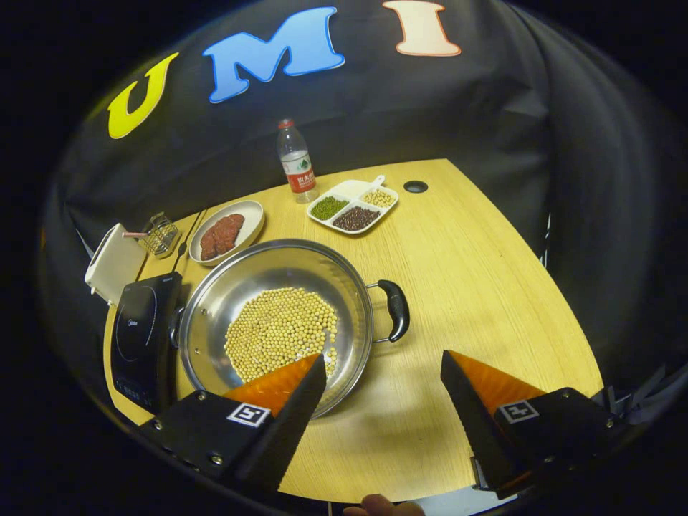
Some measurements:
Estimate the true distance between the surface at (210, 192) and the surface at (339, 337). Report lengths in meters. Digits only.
0.626
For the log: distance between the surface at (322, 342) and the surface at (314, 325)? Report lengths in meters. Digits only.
0.032
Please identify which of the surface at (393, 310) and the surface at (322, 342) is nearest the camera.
surface at (393, 310)
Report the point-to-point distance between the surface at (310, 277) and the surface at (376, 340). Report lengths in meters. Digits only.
0.138
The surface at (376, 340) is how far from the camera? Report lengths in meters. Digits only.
0.264
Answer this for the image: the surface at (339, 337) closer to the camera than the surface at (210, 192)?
Yep
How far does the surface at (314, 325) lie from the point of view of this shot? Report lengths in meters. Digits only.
0.302
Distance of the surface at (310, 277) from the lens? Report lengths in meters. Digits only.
0.332
